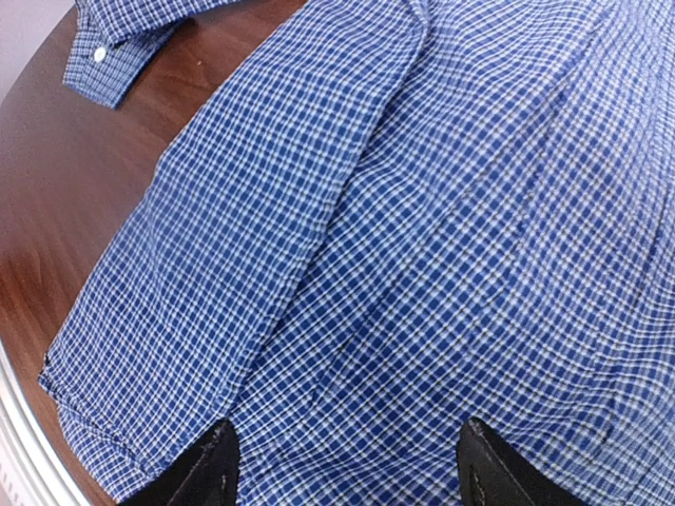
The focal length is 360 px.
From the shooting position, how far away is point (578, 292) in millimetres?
127

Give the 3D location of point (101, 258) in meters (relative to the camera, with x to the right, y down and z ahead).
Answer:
(-0.144, 0.005, 0.181)

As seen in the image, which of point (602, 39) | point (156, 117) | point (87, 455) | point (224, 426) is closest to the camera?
point (224, 426)

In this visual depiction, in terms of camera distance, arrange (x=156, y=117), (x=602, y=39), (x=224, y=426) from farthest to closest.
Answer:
(x=156, y=117), (x=602, y=39), (x=224, y=426)

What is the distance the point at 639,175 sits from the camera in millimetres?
124

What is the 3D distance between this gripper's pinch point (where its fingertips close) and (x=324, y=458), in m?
0.05

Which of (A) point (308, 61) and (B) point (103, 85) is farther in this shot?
(B) point (103, 85)

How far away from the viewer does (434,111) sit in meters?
0.15

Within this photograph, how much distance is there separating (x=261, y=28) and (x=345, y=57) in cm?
8.0

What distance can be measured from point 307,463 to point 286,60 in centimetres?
19.2

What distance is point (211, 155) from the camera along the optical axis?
17.1cm

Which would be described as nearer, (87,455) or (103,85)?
(87,455)

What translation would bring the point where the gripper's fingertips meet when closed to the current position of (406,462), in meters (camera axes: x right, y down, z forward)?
(0.023, 0.028, 0.029)

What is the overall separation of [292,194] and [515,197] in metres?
0.10

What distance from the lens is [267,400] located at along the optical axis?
148 millimetres

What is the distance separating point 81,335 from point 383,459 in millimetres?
184

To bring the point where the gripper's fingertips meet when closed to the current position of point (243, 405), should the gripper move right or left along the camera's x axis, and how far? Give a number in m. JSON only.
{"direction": "left", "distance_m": 0.047}

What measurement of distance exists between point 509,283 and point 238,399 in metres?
0.13

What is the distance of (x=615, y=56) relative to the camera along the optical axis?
0.408 feet

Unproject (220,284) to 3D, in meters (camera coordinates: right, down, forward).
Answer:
(-0.057, 0.015, 0.160)

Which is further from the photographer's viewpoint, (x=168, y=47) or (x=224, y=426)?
(x=168, y=47)

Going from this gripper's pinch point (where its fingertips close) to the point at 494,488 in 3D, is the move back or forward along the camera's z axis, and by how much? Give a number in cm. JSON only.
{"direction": "back", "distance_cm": 3.5}

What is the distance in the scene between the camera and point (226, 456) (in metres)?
0.07

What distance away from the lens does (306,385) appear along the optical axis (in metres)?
0.14

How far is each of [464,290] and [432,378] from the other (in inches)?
1.50

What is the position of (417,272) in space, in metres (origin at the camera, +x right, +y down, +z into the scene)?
(0.030, 0.009, 0.141)

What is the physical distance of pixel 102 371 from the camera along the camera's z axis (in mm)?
165
